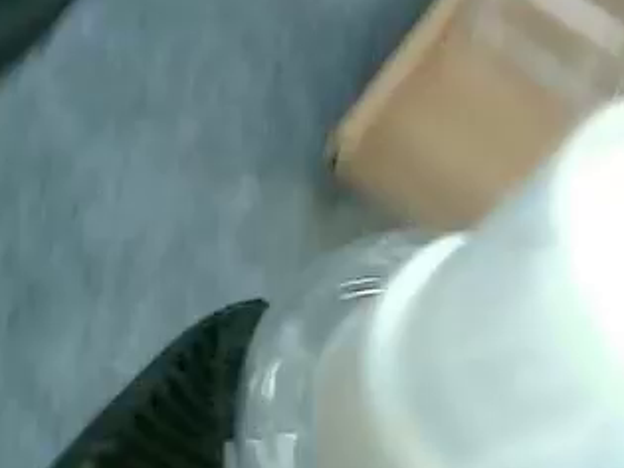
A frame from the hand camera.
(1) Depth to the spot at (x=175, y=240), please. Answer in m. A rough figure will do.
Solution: Around 0.27 m
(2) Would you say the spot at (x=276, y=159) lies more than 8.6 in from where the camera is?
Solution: Yep
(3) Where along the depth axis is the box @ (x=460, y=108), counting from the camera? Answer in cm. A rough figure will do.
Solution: Around 27 cm
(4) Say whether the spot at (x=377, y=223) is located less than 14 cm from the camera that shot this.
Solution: Nope
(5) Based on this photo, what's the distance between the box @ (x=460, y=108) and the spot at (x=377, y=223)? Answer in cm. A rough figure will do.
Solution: Around 4 cm
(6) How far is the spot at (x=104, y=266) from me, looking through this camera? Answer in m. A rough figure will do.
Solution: Around 0.27 m
